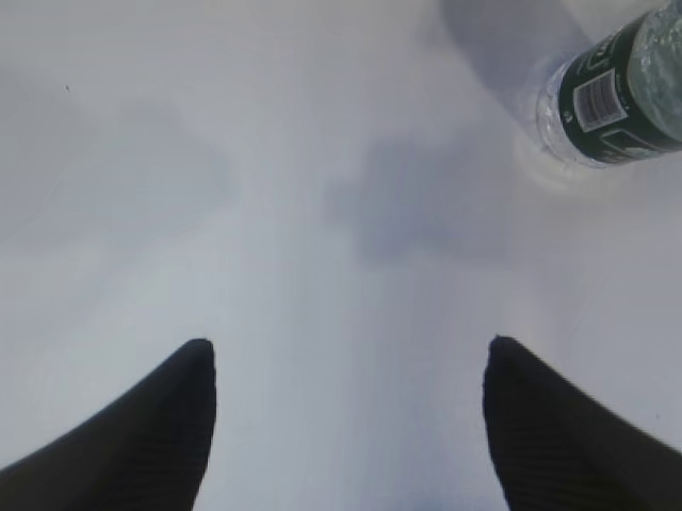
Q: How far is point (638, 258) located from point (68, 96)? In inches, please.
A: 11.9 in
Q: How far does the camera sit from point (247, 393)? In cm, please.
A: 26.0 cm
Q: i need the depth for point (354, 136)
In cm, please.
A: 26.5 cm
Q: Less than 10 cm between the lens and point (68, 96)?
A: no
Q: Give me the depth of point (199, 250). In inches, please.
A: 10.1 in
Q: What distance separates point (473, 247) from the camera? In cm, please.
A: 27.4 cm
